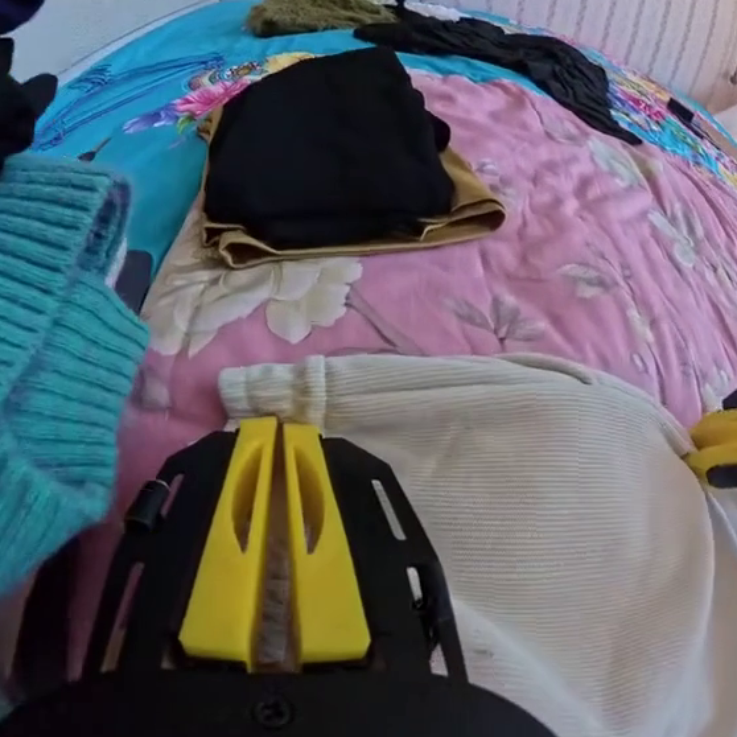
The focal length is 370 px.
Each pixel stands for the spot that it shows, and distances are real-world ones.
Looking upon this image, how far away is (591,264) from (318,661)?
0.377m

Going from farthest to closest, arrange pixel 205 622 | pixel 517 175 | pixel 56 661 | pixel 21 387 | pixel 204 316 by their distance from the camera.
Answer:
pixel 517 175, pixel 204 316, pixel 56 661, pixel 21 387, pixel 205 622

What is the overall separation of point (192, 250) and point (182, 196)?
11.0 cm

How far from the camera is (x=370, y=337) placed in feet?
0.796

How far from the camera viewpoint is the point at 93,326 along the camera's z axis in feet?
0.400

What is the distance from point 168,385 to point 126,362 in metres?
0.083

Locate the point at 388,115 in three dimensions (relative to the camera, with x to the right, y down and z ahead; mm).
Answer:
(32, -253, 335)

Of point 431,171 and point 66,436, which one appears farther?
point 431,171

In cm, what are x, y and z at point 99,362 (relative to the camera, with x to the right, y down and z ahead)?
(-10.3, -0.5, 12.0)

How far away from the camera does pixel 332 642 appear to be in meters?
0.056

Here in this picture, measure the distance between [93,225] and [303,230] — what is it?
178mm

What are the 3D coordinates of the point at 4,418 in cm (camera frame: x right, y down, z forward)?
(-10.5, 1.1, 7.4)

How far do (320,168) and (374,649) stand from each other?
32.2cm

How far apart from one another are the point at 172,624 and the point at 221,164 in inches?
13.30

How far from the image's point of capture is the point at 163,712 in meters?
0.033

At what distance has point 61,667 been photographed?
0.115m

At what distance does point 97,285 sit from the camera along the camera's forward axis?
0.127 m

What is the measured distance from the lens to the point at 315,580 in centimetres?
6.7

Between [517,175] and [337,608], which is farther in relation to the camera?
[517,175]

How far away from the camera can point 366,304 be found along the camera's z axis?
0.261 metres

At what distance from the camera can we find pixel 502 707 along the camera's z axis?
0.144 ft

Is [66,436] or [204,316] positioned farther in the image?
[204,316]

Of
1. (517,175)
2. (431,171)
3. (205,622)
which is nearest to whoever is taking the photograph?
(205,622)
